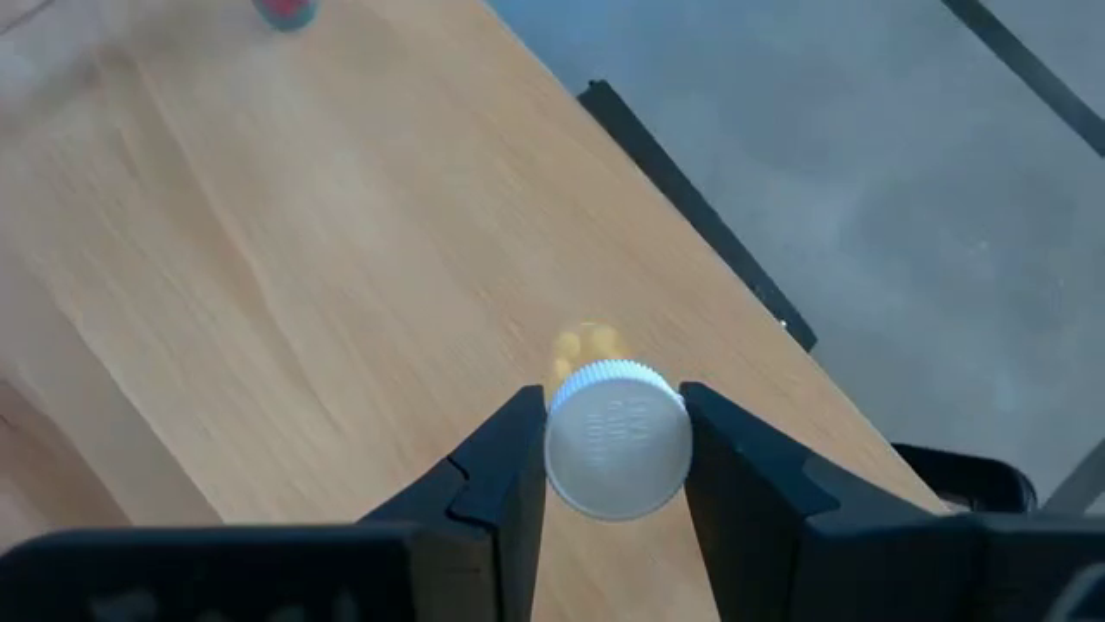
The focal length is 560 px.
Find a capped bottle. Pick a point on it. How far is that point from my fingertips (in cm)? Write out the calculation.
Where the fingertips would meet: at (617, 408), depth: about 10.9 cm
Capped bottle: at (617, 437), depth: about 9.2 cm
Ahead = object depth - fingertip depth = 9.2 - 10.9 = -1.7 cm
Right of the fingertips: about -0.2 cm
Down from the fingertips: about 0.2 cm
Distance = sqrt(ahead^2 + right^2 + down^2) = sqrt((-1.7)^2 + (-0.2)^2 + 0.2^2) = 1.7 cm
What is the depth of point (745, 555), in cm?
7.3
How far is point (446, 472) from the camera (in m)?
0.07
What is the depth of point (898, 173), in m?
1.28
